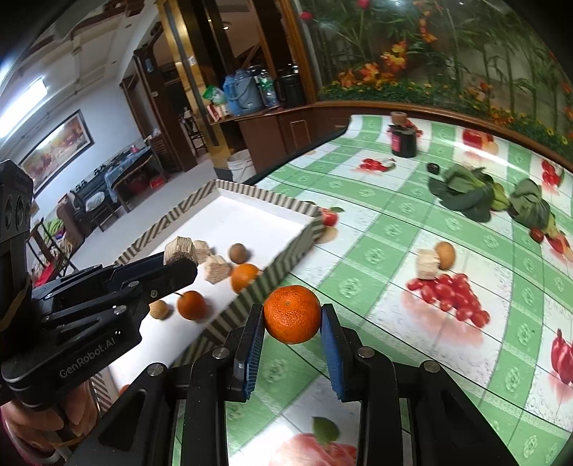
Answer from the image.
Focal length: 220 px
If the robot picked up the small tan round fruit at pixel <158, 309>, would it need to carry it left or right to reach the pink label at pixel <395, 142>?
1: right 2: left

1

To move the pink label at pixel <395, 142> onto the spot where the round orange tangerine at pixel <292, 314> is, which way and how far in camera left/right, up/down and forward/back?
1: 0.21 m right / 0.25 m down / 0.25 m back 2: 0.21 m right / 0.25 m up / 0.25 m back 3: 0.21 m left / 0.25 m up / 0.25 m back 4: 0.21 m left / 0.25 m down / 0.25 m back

4

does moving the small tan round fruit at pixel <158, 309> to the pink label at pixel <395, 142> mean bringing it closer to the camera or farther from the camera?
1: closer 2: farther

2

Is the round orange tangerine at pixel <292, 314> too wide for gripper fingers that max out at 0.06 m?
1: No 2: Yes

1

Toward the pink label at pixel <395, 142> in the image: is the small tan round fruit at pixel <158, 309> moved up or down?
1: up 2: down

1

